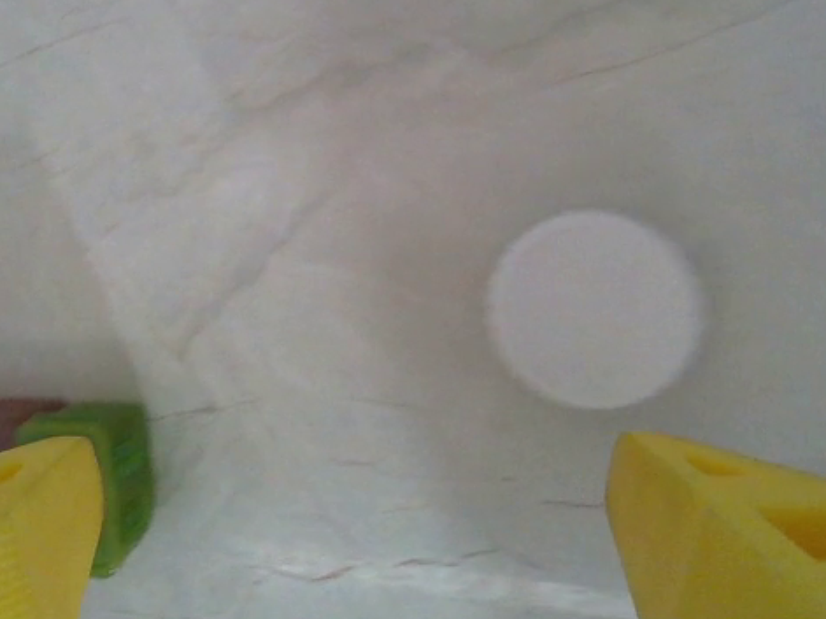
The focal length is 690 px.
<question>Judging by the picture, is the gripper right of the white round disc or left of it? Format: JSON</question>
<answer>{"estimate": "left"}</answer>
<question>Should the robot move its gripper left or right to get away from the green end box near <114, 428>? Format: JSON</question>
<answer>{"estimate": "right"}</answer>
